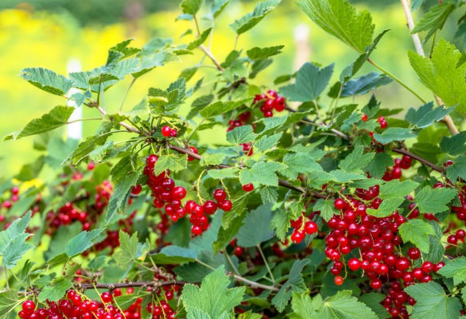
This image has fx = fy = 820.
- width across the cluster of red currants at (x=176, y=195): 6.3 centimeters
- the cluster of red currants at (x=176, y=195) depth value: 60.0 centimeters
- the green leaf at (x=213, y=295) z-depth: 60.4 centimeters
